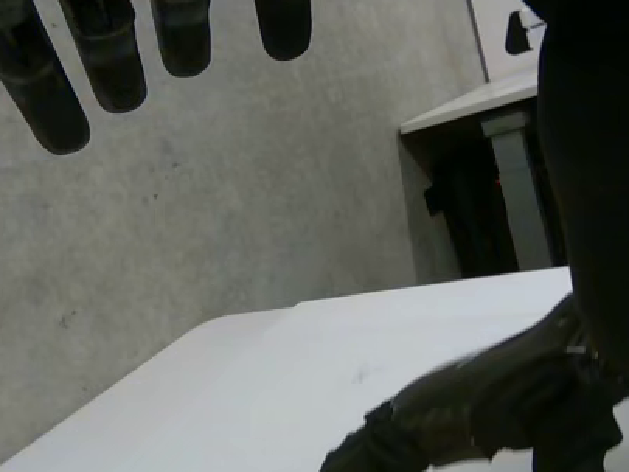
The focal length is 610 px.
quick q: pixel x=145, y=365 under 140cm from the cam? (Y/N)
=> Y.
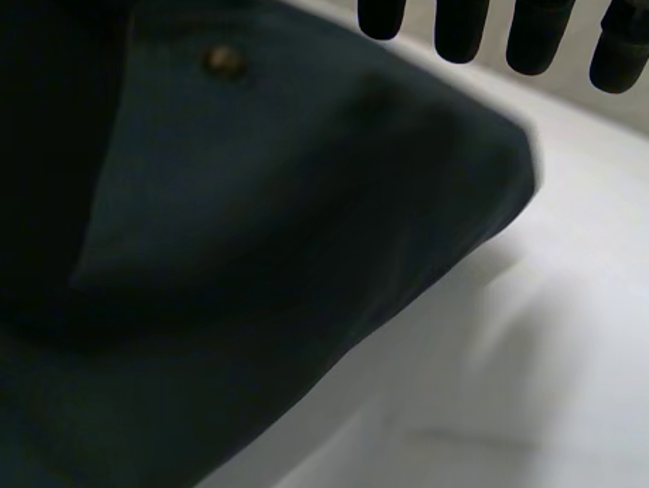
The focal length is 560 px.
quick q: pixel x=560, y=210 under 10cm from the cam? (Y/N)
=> N.
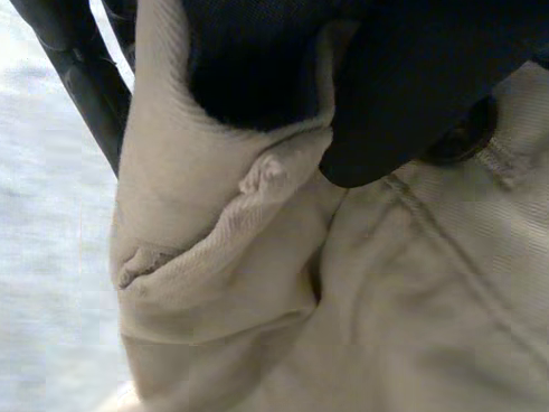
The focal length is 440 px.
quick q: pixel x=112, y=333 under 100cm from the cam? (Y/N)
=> Y.
